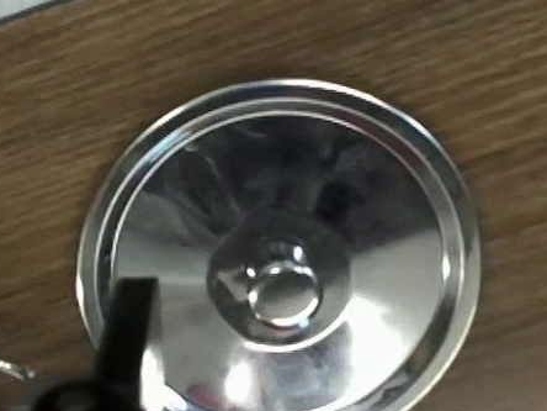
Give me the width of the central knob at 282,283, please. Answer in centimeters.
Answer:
Approximately 1.8 centimeters
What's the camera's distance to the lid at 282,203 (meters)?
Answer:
Approximately 0.216 meters
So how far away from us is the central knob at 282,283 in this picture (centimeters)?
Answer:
Approximately 22.2 centimeters
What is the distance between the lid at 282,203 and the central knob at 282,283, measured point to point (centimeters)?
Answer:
Approximately 2.0 centimeters
